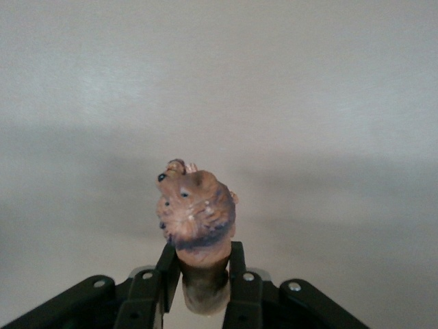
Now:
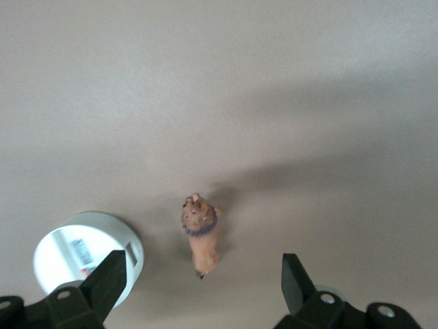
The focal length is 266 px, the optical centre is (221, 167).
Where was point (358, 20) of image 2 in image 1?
[184, 25]
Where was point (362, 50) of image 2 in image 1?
[183, 56]
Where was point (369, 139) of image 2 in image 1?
[175, 152]
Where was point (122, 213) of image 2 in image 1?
out of view
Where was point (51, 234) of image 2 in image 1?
out of view
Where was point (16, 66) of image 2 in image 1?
out of view
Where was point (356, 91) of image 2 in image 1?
[170, 97]
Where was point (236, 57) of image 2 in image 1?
[55, 22]
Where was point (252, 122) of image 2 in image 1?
[59, 95]
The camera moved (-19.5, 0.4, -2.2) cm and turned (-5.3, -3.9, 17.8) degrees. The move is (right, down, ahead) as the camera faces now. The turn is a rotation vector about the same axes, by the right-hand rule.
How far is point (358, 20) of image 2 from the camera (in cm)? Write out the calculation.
In image 1: (184, 25)
Lens distortion: small
Corrected for the turn = (184, 25) rotated by (5.3, 3.9, -17.8) degrees = (154, 11)
Shift in x = 154 − 358 = -204 px
Pixels from centre = 154 − 221 = -67 px
Depth = (focal length × move right − pixels from centre × move ahead) ÷ shift = (266 × (-19.5) − (-67) × (-2.2)) ÷ (-204) = (-5187 − 147.4) ÷ (-204) = -5334.4 ÷ (-204) = 26.1 cm
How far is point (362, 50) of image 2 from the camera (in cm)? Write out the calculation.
In image 1: (183, 56)
Lens distortion: small
Corrected for the turn = (183, 56) rotated by (5.3, 3.9, -17.8) degrees = (163, 43)
Shift in x = 163 − 362 = -199 px
Pixels from centre = 163 − 221 = -58 px
Depth = (focal length × move right − pixels from centre × move ahead) ÷ shift = (266 × (-19.5) − (-58) × (-2.2)) ÷ (-199) = (-5187 − 127.6) ÷ (-199) = -5314.6 ÷ (-199) = 26.7 cm
